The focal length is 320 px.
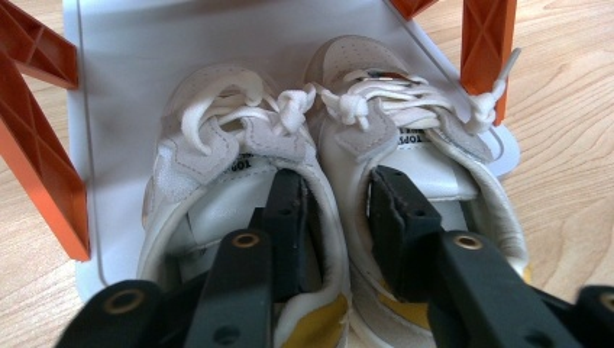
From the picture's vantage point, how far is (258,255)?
6.4 cm

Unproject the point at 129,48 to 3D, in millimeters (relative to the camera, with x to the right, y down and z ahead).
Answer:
(-120, -85, 211)

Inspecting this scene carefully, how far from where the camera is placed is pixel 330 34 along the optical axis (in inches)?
9.11

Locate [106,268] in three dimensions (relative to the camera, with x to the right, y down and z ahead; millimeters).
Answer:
(-91, 43, 141)

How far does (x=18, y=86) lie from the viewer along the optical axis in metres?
0.127

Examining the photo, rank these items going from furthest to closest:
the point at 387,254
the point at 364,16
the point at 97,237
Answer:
the point at 364,16, the point at 97,237, the point at 387,254

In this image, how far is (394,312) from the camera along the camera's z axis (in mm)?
89

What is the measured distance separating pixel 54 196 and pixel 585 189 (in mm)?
278

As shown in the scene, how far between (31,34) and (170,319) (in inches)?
6.89

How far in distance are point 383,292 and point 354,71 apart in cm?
10.4

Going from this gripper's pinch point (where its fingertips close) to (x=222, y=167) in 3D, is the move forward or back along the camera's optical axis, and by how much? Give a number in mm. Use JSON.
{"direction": "back", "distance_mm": 20}

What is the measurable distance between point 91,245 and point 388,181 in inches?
5.41

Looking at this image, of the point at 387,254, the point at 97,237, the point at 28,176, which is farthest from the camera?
the point at 97,237

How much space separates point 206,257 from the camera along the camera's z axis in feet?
0.327

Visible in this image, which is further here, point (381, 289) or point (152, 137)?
point (152, 137)

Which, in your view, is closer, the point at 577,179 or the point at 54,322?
the point at 54,322

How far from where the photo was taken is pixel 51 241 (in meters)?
0.154

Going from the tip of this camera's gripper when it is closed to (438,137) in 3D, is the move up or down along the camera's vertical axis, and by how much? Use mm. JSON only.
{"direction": "up", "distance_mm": 22}

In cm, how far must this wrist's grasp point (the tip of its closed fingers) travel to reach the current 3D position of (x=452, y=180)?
4.3

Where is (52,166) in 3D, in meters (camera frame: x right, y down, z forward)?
(-0.110, -0.004, 0.135)

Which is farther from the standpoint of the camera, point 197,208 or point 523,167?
point 523,167

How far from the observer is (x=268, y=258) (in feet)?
0.207

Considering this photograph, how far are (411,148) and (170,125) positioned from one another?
87mm

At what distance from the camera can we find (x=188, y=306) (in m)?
0.063

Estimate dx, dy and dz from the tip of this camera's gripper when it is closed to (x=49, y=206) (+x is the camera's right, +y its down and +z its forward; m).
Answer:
(-0.114, 0.006, 0.012)

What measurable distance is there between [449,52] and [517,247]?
19.1 cm

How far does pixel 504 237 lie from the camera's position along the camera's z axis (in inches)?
3.91
